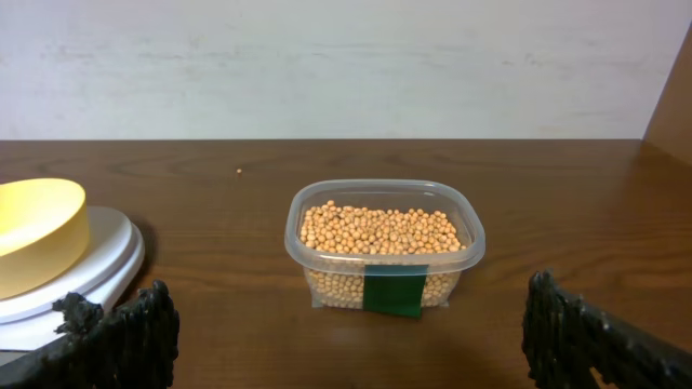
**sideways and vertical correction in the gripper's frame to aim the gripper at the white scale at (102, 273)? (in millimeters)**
In the gripper frame, pointing the fingers straight at the white scale at (102, 273) calls for a shift of 201 mm to the left and 110 mm down.

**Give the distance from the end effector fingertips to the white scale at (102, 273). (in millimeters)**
The gap is 280 mm.

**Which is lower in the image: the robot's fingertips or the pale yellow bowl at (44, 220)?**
In the image, the robot's fingertips appear lower than the pale yellow bowl at (44, 220).

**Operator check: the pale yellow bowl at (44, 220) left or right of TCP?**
Left, as far as I can tell.

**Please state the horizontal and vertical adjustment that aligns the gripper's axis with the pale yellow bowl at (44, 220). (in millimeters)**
Go 279 mm to the left and 87 mm down.

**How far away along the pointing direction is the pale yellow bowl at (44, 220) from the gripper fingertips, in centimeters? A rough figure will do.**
Still 21 cm.

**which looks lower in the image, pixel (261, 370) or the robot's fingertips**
Pixel (261, 370) is lower in the image.

